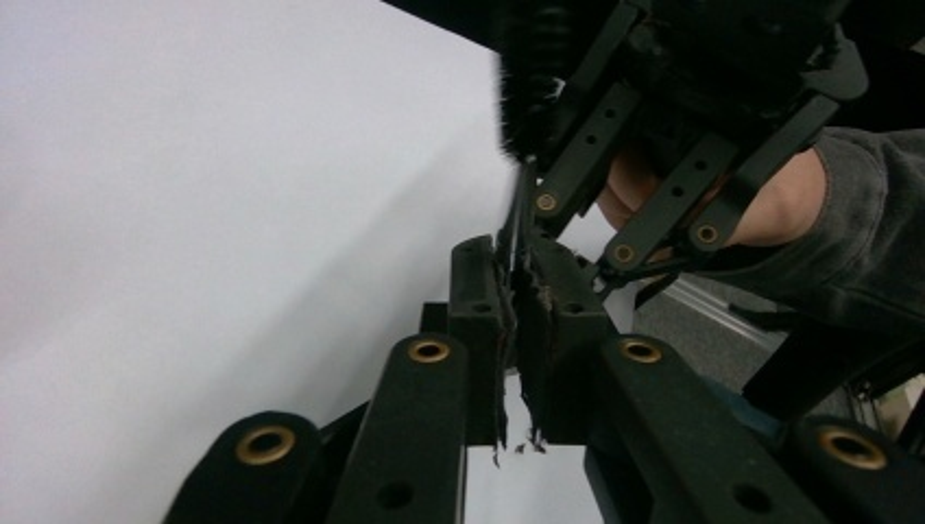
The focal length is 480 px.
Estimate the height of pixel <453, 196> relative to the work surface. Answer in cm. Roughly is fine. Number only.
0
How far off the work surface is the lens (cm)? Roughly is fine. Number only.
20
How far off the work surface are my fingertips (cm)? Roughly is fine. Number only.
12
